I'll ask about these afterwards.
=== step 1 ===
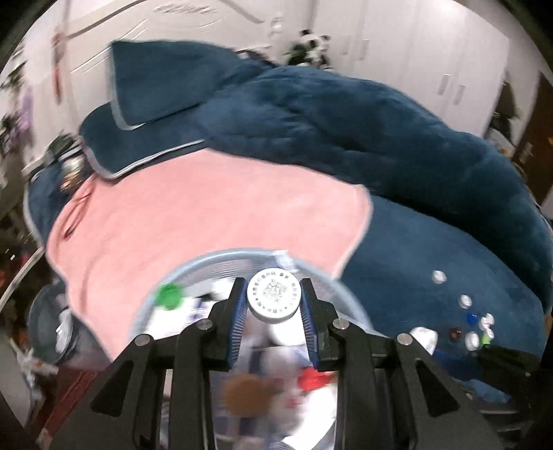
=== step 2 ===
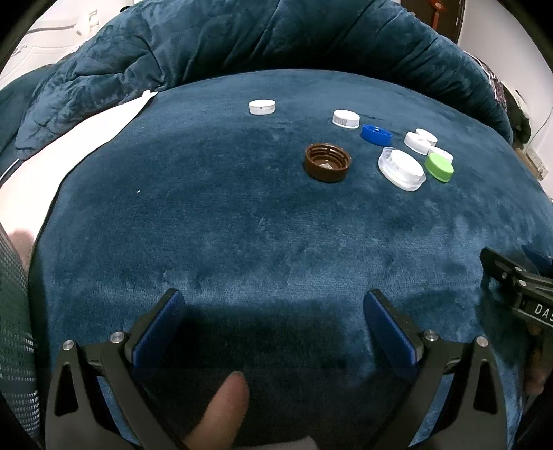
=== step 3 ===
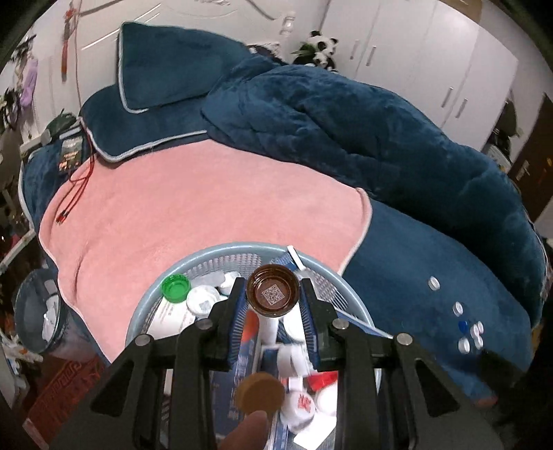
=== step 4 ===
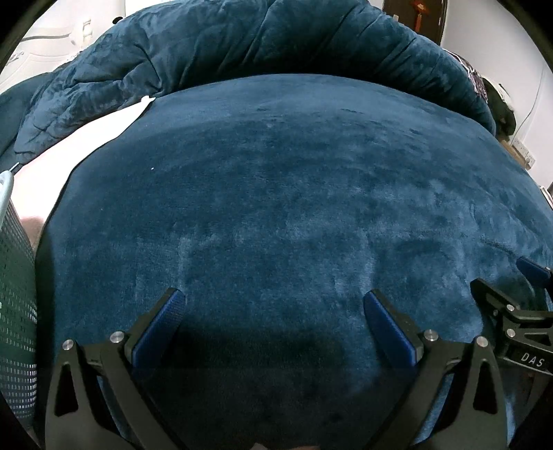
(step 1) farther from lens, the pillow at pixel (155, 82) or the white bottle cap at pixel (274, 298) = The pillow.
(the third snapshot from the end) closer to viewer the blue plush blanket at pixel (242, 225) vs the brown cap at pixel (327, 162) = The blue plush blanket.
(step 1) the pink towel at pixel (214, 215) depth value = 38.7 cm.
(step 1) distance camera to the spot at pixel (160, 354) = 6.8 cm.
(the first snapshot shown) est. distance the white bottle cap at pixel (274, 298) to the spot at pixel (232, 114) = 58.4 cm.
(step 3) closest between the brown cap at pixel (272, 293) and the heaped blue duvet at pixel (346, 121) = The brown cap.
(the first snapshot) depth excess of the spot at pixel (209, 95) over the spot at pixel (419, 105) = 13.7 cm.
